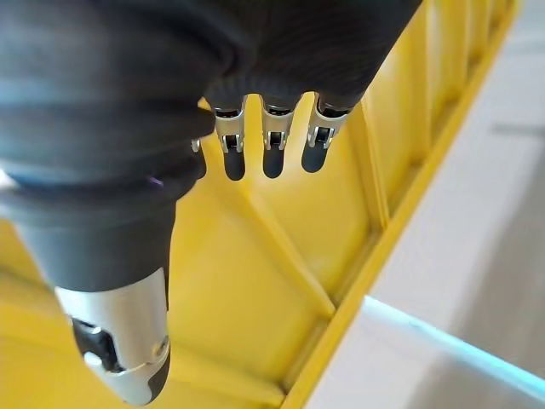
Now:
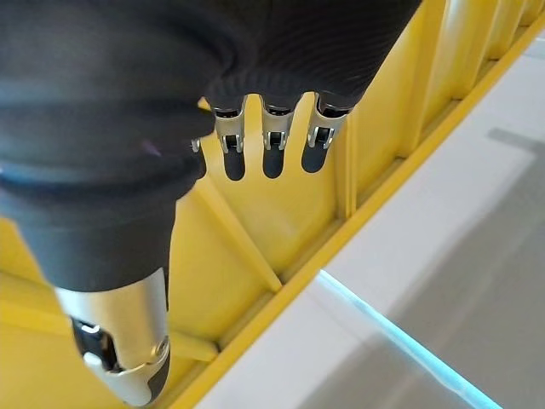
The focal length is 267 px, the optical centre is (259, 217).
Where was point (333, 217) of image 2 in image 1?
[369, 230]
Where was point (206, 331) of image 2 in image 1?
[270, 370]
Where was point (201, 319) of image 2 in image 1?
[263, 356]
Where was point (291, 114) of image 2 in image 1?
on the gripper
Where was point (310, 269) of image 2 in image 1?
[358, 290]
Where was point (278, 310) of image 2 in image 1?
[338, 336]
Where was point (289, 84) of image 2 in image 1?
on the gripper
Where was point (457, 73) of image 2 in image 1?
[447, 80]
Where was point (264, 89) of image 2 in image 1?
on the gripper
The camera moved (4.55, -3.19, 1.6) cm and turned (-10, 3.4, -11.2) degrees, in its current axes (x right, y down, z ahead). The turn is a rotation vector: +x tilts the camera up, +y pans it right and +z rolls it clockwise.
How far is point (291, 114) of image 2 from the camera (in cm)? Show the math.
Match in image 1: it moves with the camera, so can't triangulate
Estimated depth ≈ 14.7 cm
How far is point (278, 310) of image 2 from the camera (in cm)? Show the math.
Match in image 1: (338, 336)
Lens distortion: small
Corrected for the turn = (338, 336) rotated by (10, -3.4, 11.2) degrees = (298, 293)
Shift in x = 298 − 278 = 20 px
Pixels from centre = 298 − 259 = 39 px
Depth = (focal length × move right − pixels from centre × move ahead) / shift = (267 × 4.55 − 39 × 1.6) / 20 = (1214.85 − 62.4) / 20 = 1152.45 / 20 = 57.6 cm
